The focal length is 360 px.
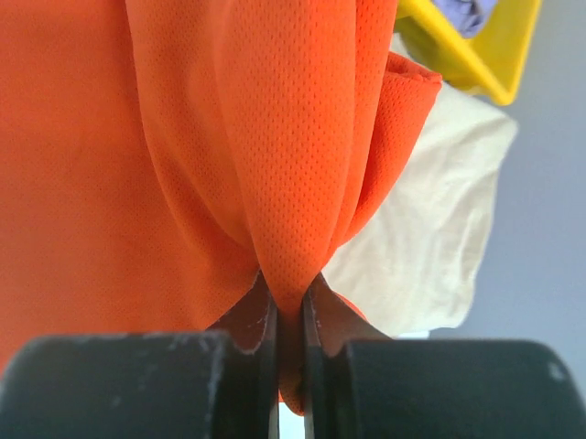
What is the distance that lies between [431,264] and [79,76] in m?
0.309

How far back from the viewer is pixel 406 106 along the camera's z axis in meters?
0.134

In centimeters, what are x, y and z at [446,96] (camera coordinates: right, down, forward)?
(14.7, -12.5, 34.5)

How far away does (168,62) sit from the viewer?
13.1 cm

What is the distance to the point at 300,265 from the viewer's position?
10.3 cm

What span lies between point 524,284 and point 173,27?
478 millimetres

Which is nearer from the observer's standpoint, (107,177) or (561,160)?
(107,177)

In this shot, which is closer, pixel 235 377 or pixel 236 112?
pixel 235 377

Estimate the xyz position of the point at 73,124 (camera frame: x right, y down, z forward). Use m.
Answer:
(-0.109, -0.049, 0.172)

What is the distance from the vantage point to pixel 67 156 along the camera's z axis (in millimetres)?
170

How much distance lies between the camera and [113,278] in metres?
0.175

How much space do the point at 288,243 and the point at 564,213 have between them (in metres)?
0.440

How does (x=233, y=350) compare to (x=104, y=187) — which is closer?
(x=233, y=350)

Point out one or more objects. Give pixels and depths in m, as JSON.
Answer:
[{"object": "orange-red t-shirt", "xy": [111, 183], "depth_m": 0.176}]

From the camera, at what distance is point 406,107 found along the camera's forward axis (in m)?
0.134

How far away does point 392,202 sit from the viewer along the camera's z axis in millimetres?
330

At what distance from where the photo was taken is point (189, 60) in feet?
0.425

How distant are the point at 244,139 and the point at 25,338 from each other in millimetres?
158
